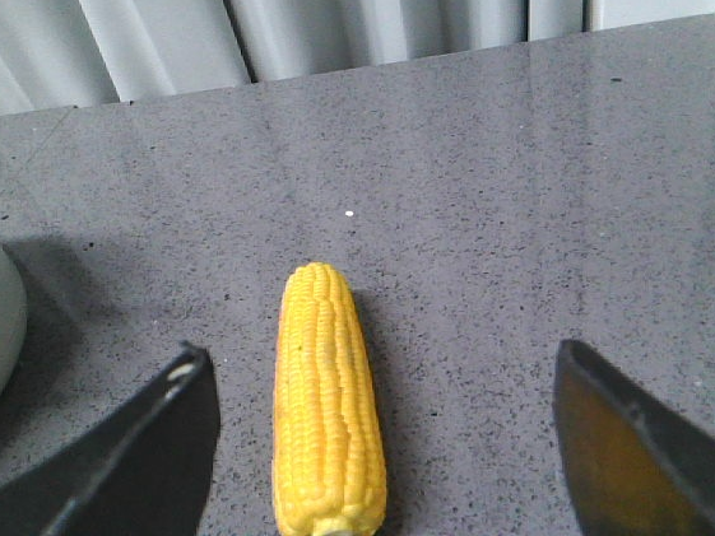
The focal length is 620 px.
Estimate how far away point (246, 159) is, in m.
0.557
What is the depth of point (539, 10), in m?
0.642
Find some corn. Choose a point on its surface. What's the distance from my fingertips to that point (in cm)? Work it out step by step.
Where the fingertips would meet: at (384, 386), depth ≈ 11.7 cm
Corn: at (328, 414), depth ≈ 27.7 cm
Forward = object depth − fingertip depth = 27.7 − 11.7 = 16.0 cm
Right of the fingertips ≈ -2.4 cm
Down from the fingertips ≈ 5.6 cm
Total distance = √(forward² + right² + down²) = √(16.0² + (-2.4)² + 5.6²) = 17.1 cm
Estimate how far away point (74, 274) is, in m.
0.470
